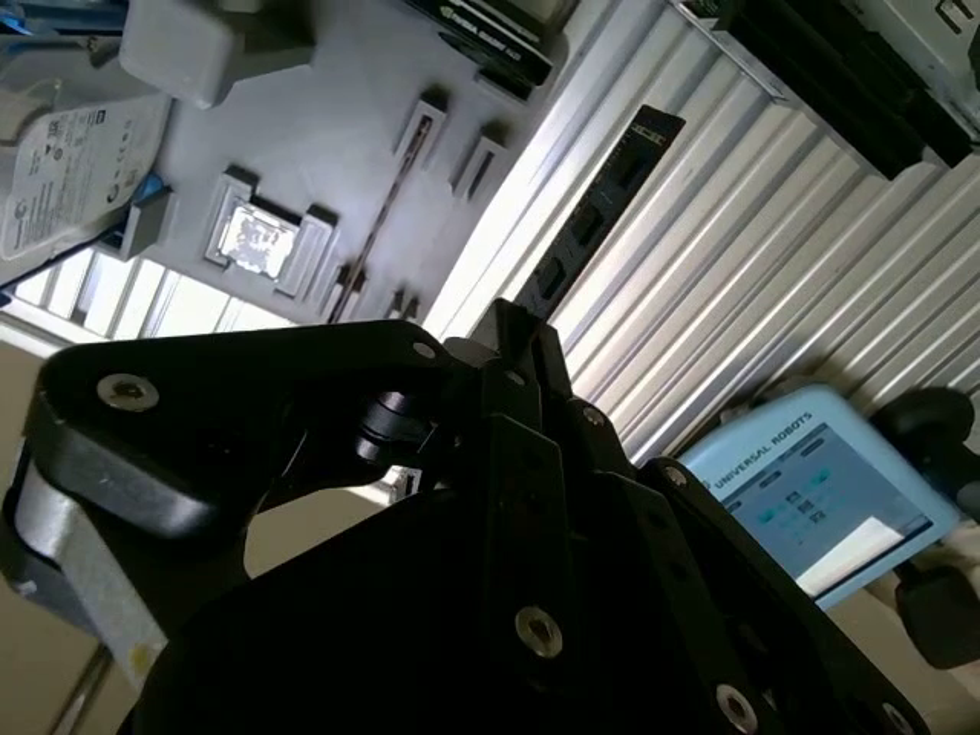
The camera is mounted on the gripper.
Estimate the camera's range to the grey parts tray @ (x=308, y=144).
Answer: 13 inches
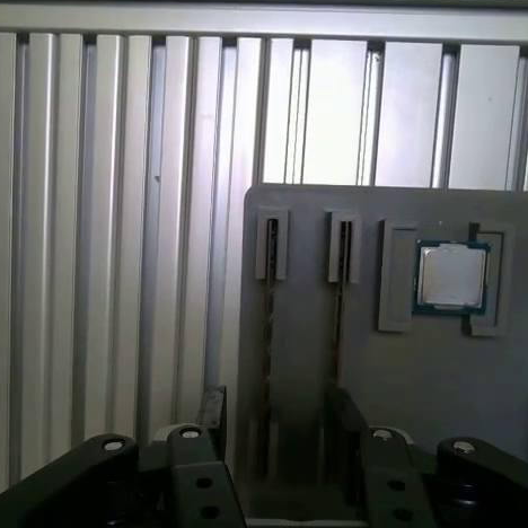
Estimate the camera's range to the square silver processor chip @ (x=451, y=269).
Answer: 9 inches
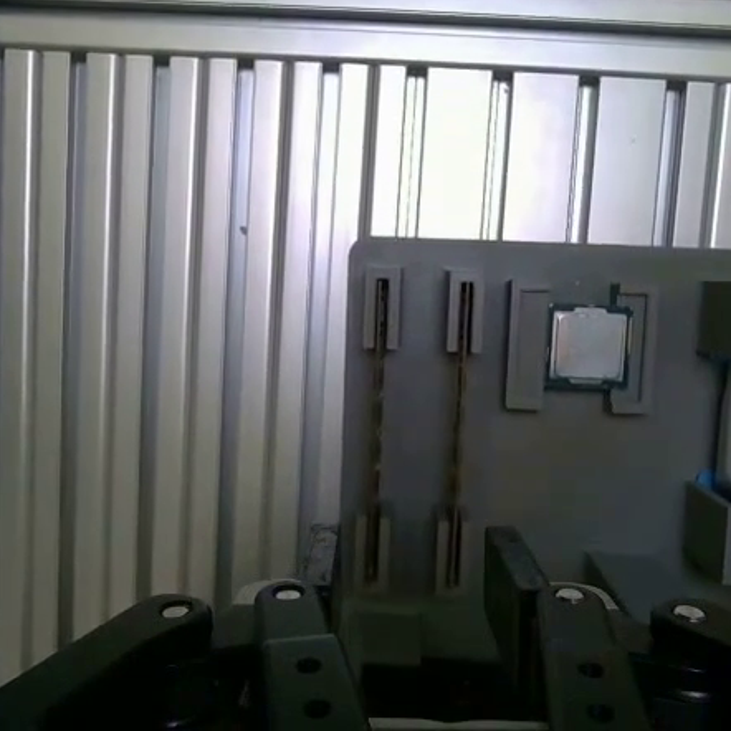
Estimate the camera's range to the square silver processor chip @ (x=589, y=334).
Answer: 11 inches
